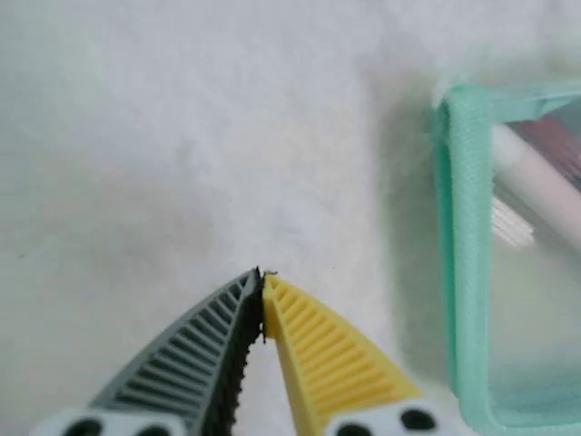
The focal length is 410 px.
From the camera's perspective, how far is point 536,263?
0.15 meters

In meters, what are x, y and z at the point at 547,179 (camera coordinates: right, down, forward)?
(0.090, -0.014, 0.143)

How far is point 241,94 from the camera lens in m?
0.14

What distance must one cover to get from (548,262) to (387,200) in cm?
6.7

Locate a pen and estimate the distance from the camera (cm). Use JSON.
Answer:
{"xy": [536, 186], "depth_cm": 14.4}

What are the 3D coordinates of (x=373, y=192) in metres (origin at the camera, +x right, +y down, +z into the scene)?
(0.030, -0.010, 0.147)

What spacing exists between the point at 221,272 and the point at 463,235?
0.288 ft

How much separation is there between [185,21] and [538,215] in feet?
0.46

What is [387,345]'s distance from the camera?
16.7 centimetres

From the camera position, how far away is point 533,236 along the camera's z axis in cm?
15.1

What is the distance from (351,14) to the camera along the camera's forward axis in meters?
0.13

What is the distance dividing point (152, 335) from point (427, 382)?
0.380 feet

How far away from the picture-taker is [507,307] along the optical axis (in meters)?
0.16

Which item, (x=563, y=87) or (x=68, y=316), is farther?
(x=68, y=316)

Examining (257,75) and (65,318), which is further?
(65,318)

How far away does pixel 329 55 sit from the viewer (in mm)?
135

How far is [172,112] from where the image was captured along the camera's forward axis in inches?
5.56
